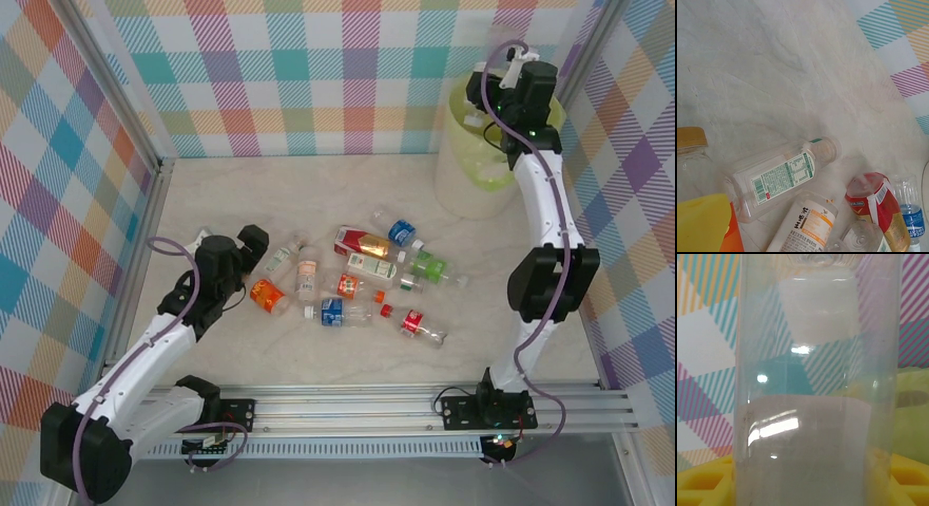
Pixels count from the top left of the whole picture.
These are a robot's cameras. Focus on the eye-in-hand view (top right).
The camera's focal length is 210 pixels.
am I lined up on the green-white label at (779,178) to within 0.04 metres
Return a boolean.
false

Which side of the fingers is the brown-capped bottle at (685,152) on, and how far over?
left 12.2 centimetres

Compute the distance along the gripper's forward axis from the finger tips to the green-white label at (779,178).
9.4 centimetres

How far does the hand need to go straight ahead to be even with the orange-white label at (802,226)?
8.9 centimetres

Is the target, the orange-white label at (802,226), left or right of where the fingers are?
left

